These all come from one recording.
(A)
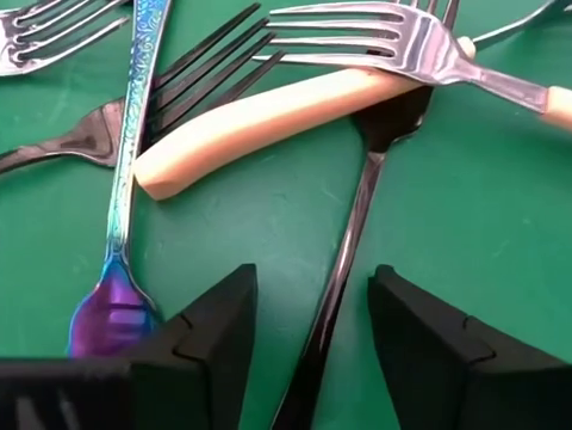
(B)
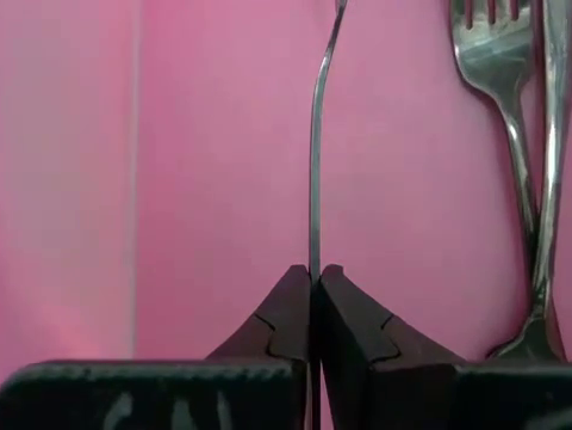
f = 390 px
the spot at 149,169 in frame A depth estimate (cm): 10
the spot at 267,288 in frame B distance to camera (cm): 14
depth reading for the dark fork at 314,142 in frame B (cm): 14
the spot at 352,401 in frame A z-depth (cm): 10
